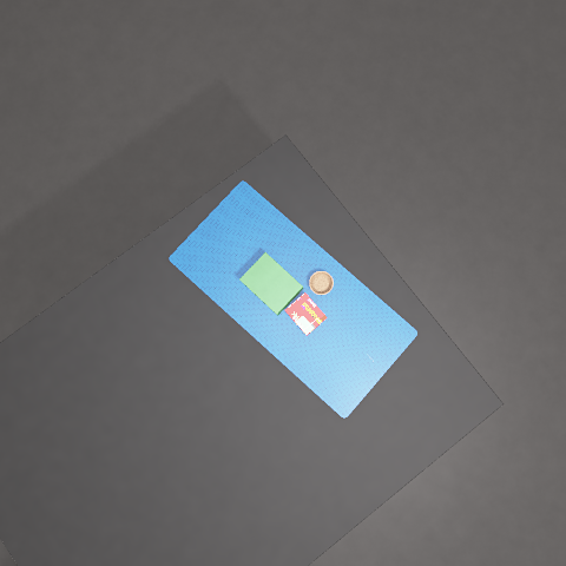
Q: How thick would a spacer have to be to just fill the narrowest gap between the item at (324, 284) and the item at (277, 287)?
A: around 0.015 metres
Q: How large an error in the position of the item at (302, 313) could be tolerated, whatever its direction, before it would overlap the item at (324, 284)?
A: around 0.015 metres
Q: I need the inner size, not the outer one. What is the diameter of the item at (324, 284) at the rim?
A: around 0.050 metres
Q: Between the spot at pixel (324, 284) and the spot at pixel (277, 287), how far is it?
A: around 0.112 metres
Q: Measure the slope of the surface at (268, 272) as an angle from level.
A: around 0°
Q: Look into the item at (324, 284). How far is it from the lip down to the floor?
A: around 0.019 metres
